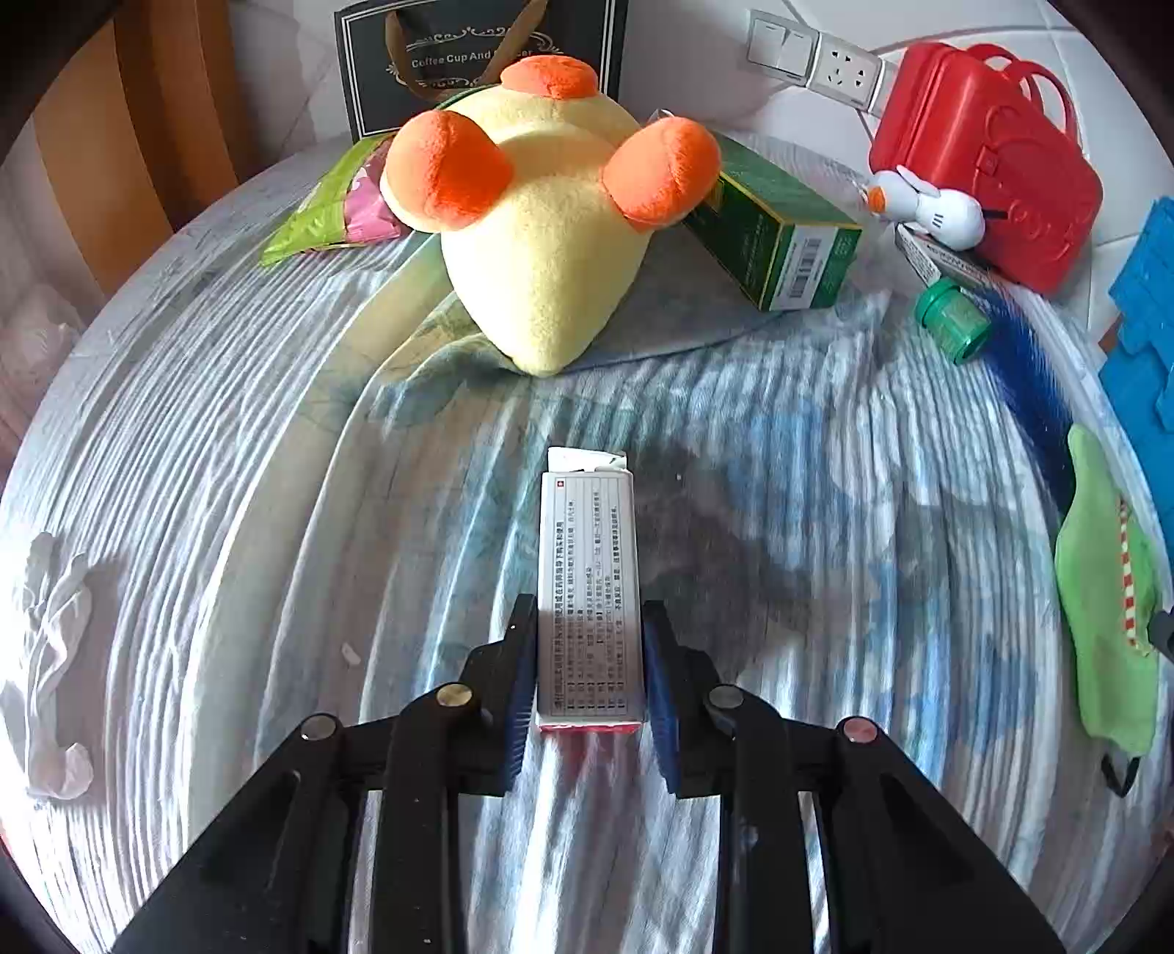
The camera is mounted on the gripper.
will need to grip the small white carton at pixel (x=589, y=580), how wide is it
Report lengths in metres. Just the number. 0.025
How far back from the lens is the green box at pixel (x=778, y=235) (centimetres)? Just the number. 15.6
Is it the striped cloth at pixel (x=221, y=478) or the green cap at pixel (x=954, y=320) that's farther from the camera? green cap
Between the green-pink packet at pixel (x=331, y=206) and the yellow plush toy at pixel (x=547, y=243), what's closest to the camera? yellow plush toy
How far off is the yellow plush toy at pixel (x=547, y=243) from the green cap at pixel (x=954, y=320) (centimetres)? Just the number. 23.5
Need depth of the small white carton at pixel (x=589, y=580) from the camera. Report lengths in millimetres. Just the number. 111
